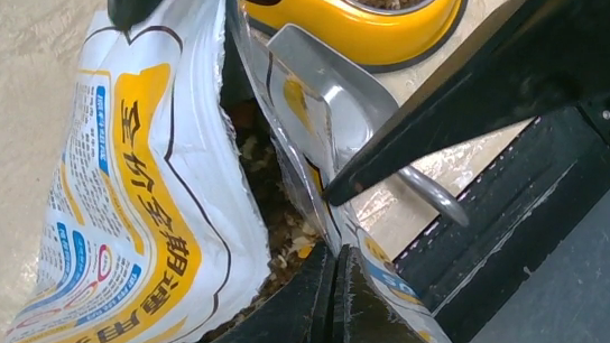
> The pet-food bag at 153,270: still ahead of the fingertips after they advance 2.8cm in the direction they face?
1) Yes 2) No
2
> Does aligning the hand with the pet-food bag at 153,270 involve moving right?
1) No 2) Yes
1
